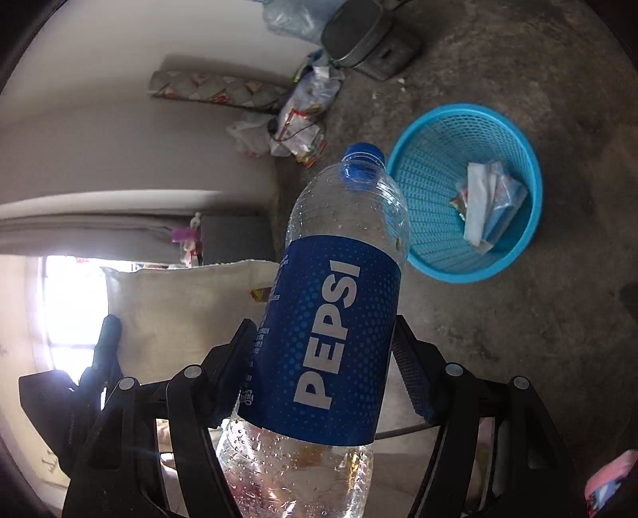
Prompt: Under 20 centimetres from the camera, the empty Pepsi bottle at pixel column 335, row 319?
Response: yep

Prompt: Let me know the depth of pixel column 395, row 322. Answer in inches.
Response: roughly 4.2 inches

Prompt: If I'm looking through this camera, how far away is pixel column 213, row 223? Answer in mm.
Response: roughly 1175 millimetres

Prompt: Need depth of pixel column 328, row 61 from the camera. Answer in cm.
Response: roughly 72.0 centimetres

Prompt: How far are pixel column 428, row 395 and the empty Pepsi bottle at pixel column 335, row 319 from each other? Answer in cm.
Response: roughly 4.3 centimetres

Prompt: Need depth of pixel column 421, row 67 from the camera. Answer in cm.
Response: roughly 48.1 centimetres

